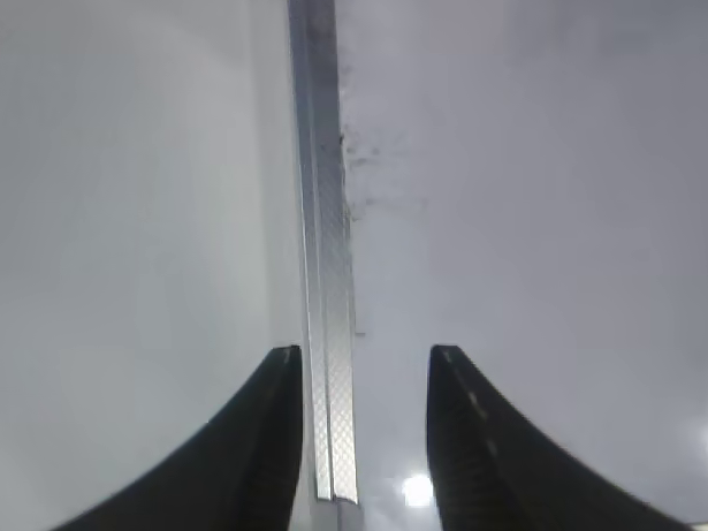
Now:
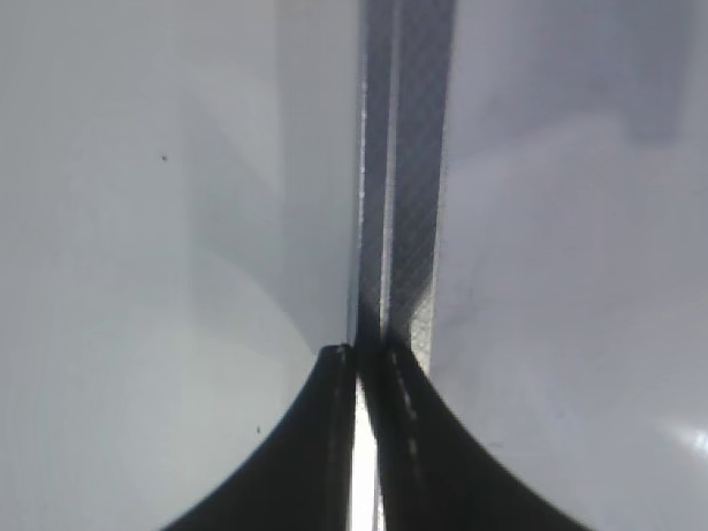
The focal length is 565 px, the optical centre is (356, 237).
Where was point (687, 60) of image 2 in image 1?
out of view
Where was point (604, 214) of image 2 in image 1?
out of view
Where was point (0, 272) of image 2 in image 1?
[64, 0]
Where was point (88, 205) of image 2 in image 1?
out of view
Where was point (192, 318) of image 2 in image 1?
[180, 27]
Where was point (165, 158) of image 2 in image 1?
out of view
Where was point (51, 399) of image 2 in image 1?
[95, 88]
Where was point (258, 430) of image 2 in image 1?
[226, 108]
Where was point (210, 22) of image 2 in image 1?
out of view
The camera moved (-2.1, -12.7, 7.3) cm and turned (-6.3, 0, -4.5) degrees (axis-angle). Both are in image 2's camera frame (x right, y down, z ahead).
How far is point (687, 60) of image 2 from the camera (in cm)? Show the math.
Match in image 1: out of view, so can't triangulate
Estimated depth: about 11.5 cm
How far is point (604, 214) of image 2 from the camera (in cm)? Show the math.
Match in image 1: out of view, so can't triangulate
Estimated depth: about 12.4 cm
